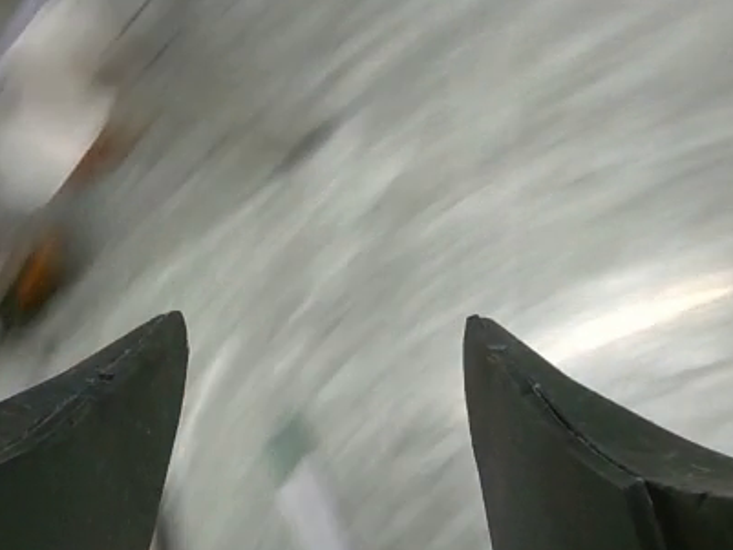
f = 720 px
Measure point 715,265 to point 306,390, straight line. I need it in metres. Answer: 0.238
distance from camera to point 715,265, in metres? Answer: 0.281
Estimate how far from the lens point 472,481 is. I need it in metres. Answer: 0.352
